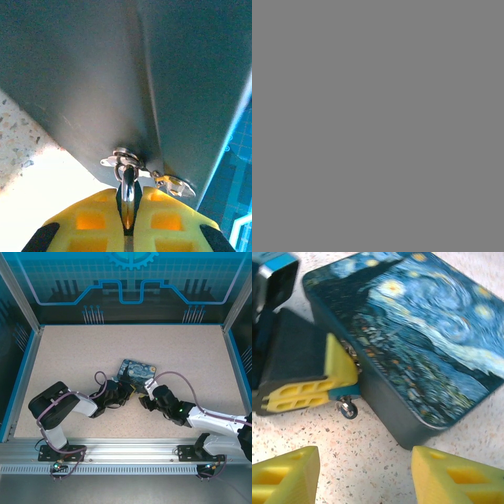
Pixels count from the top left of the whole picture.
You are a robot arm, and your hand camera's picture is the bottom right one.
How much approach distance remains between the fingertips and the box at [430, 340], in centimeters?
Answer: Approximately 7.9 centimeters
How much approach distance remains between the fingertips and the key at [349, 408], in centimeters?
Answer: Approximately 5.8 centimeters
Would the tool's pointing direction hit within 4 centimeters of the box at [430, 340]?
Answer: Nope
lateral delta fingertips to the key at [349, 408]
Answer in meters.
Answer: 0.011 meters left
